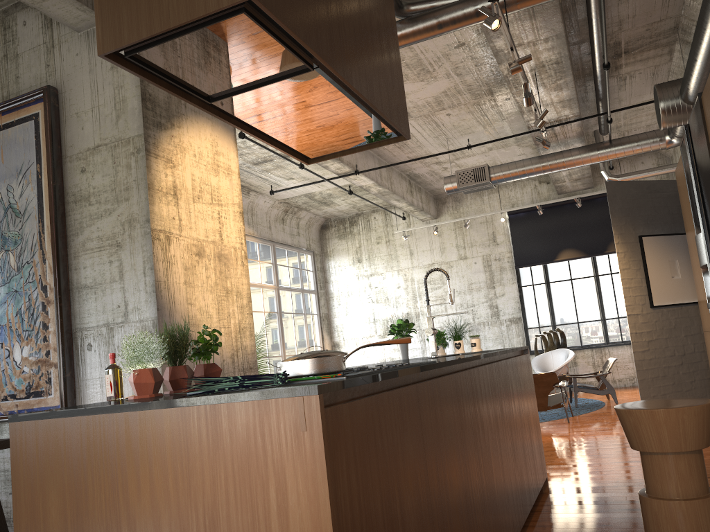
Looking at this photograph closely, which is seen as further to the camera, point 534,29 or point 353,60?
point 534,29

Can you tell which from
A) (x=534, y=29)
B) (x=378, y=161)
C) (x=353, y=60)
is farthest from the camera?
(x=378, y=161)

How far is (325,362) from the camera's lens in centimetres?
224

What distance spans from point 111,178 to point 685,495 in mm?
5046

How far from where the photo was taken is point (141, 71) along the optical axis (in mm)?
2410

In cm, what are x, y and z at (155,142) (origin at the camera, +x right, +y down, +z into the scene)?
(-182, -131, 560)

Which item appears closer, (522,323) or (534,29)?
(534,29)

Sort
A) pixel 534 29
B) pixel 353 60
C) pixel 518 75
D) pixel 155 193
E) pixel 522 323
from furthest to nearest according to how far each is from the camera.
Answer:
pixel 522 323
pixel 518 75
pixel 534 29
pixel 155 193
pixel 353 60

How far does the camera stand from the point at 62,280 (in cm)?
563

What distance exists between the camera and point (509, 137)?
32.9 feet

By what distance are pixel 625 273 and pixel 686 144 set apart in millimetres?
2229

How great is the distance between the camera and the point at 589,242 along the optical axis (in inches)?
568

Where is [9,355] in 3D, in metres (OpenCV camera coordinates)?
(-3.30, 0.67, 5.87)

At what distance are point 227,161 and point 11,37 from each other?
2.46 metres

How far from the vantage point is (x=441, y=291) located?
15789 mm

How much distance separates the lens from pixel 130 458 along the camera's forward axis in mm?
1970

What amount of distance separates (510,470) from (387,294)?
40.5ft

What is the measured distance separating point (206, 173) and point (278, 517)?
504 centimetres

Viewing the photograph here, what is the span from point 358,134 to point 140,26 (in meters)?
1.42

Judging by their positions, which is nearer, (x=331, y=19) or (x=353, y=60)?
(x=331, y=19)

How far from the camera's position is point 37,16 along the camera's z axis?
6.11 meters

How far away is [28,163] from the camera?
594 centimetres

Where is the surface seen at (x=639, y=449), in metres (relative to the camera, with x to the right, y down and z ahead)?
(1.25, 0.72, 2.71)
